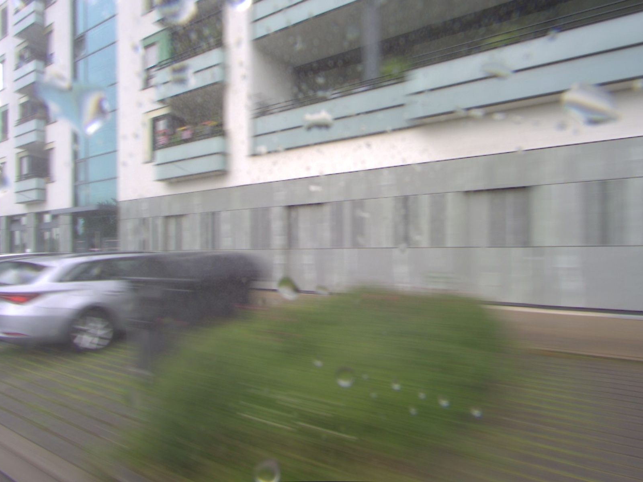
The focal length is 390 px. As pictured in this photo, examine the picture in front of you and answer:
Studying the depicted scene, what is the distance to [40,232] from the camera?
2092 cm

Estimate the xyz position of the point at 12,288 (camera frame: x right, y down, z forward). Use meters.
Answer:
(-4.16, 0.62, 5.34)

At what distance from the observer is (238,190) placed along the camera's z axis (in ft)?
42.4

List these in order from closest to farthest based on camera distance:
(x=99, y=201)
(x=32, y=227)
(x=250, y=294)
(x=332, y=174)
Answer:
1. (x=250, y=294)
2. (x=332, y=174)
3. (x=99, y=201)
4. (x=32, y=227)

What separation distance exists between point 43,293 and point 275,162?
7.75 meters

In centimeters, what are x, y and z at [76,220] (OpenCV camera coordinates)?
(-1166, -93, 1891)

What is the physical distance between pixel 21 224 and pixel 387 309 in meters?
24.9

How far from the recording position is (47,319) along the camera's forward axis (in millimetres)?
5463

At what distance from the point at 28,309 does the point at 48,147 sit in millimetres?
18660

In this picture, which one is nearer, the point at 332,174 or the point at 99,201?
the point at 332,174

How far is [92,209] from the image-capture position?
16.2 meters

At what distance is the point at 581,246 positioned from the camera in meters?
7.90

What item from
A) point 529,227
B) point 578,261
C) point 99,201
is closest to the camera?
point 578,261

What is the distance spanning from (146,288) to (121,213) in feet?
46.7

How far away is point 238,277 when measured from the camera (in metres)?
4.30

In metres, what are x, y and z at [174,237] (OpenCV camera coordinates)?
(-5.55, -0.11, 14.93)

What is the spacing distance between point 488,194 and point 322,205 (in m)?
4.47

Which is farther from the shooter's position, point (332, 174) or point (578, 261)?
point (332, 174)

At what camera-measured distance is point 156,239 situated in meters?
15.3

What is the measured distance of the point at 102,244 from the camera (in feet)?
57.8

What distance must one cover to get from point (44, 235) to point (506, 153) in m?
22.4

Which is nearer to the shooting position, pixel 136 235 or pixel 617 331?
pixel 617 331

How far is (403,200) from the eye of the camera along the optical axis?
9913 mm
